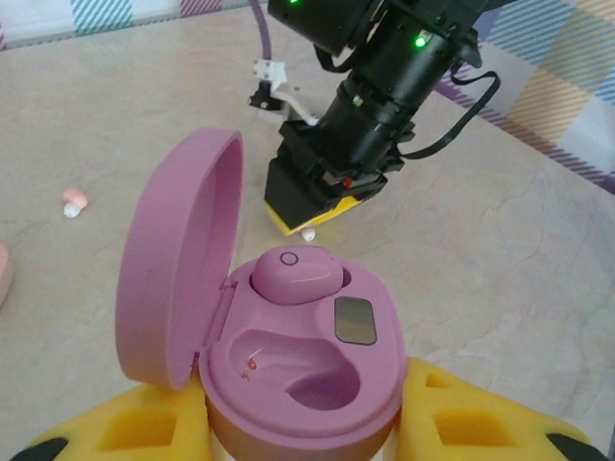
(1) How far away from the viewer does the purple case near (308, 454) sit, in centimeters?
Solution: 6.7 centimeters or so.
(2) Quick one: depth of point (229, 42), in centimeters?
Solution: About 63.9 centimeters from the camera.
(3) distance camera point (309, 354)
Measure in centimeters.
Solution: Around 8.5 centimeters.
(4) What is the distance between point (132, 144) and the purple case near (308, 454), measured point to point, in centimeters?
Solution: approx 42.7 centimeters
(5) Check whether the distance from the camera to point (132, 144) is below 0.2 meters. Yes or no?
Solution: no
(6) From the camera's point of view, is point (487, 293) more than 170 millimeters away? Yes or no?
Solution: yes
